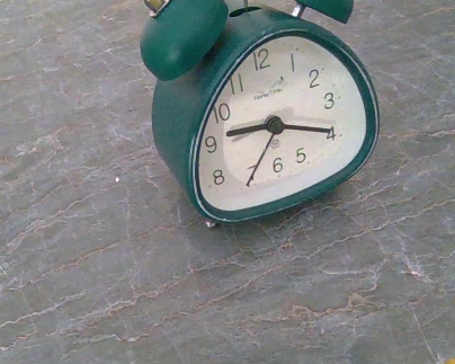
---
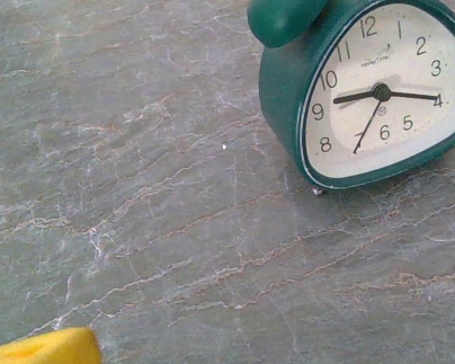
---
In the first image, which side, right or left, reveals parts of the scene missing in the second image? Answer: right
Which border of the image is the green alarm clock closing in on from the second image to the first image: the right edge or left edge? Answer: left edge
